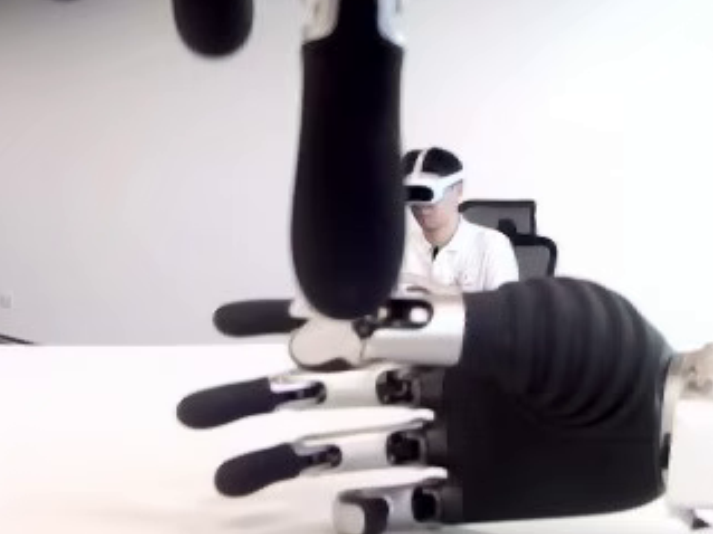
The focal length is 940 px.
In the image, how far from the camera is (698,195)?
3765 millimetres

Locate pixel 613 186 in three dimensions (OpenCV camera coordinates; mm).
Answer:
(1116, -341, 3951)

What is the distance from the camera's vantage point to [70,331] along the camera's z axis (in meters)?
5.282

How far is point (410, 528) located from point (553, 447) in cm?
5.9

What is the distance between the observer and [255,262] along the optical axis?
15.440 ft

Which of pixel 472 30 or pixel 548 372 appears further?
pixel 472 30

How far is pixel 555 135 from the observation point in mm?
4111

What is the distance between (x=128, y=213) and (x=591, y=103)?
2625mm

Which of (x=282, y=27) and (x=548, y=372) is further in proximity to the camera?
(x=282, y=27)

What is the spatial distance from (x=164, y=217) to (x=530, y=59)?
2145 millimetres

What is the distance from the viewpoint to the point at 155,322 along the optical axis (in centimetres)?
496.5

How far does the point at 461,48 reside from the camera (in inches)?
173.91

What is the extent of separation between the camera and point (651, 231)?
12.608 feet

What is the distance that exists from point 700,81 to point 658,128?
288 mm

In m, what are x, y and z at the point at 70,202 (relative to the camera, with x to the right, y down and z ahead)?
(-1.707, -0.378, 5.415)

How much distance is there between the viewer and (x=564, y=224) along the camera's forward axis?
4.027 m
